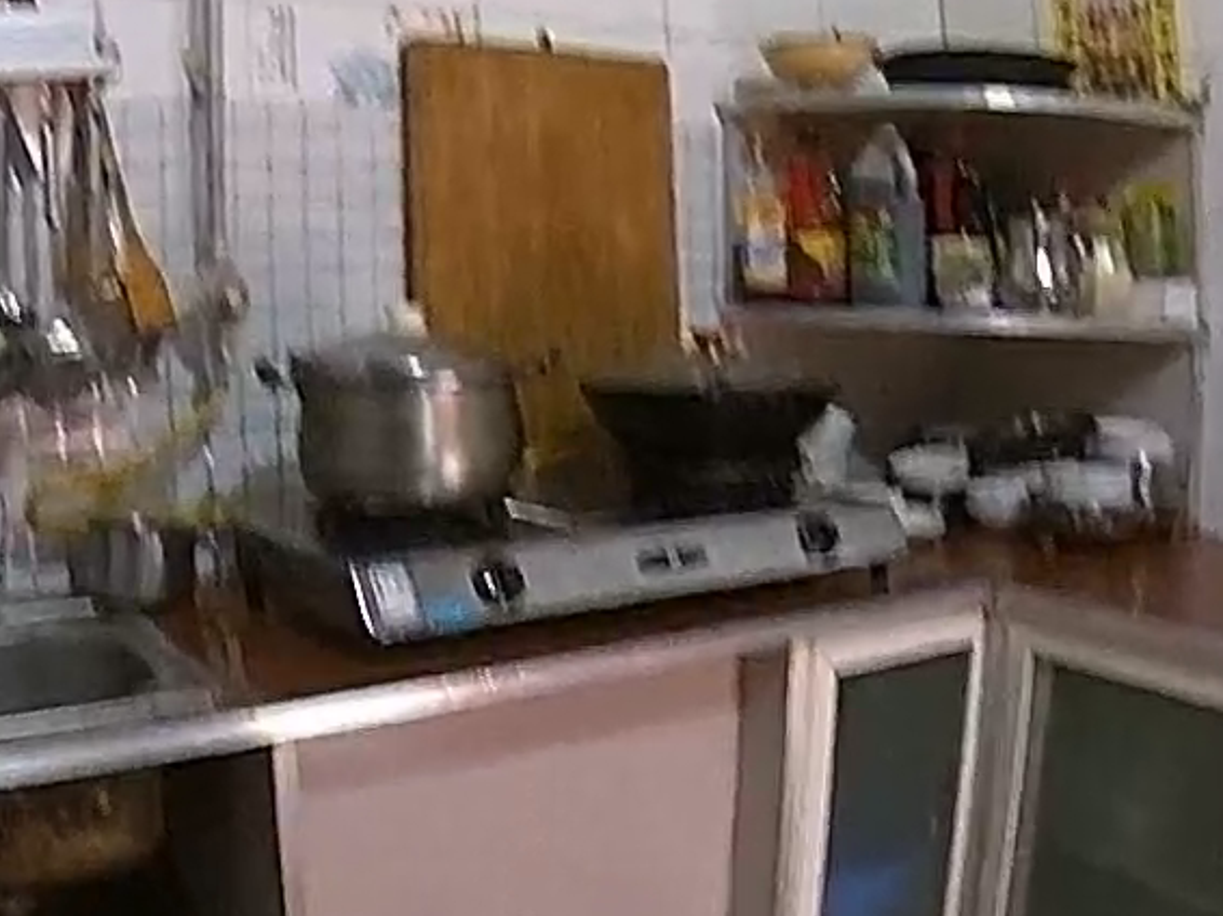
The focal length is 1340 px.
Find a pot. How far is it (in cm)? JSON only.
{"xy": [402, 413], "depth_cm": 134.1}
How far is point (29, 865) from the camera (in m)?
1.134
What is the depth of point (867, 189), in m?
1.865
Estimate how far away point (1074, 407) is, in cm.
197.7
